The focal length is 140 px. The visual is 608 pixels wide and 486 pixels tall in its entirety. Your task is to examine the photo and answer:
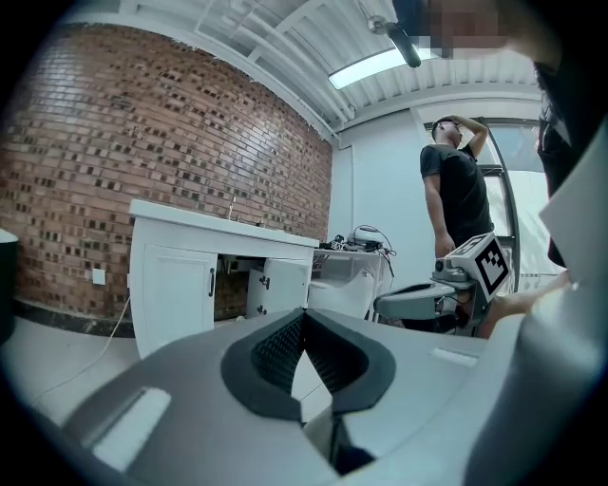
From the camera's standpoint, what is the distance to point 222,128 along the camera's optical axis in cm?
89.9

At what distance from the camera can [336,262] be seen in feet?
6.028

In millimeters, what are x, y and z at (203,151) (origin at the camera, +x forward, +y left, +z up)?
(823, 745, 665)

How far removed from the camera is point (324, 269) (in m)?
1.944

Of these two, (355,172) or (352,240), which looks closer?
(352,240)

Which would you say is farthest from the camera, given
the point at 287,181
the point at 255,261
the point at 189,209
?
the point at 287,181

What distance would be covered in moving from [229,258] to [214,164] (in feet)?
2.371

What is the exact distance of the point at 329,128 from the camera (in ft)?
6.083

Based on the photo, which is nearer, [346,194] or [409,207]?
[409,207]

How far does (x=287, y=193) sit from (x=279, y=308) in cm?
118.5

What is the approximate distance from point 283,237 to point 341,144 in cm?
216.7

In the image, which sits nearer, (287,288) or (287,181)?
(287,288)

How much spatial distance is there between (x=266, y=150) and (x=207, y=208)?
31.97 inches

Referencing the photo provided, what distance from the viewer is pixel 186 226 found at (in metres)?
0.461

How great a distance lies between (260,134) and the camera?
46.41 inches

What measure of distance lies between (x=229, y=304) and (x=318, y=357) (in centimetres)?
119.6

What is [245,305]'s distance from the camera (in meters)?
1.123

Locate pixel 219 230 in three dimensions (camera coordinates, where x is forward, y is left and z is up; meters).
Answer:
(0.531, 0.345, 0.046)

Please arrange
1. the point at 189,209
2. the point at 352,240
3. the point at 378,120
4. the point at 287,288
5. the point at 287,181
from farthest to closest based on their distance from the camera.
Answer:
the point at 378,120
the point at 287,181
the point at 352,240
the point at 189,209
the point at 287,288

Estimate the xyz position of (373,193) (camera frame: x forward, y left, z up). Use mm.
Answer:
(1675, -876, 617)

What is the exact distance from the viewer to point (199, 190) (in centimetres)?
84.3

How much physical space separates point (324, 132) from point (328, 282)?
231.9cm

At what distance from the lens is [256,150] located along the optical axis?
117.1 centimetres
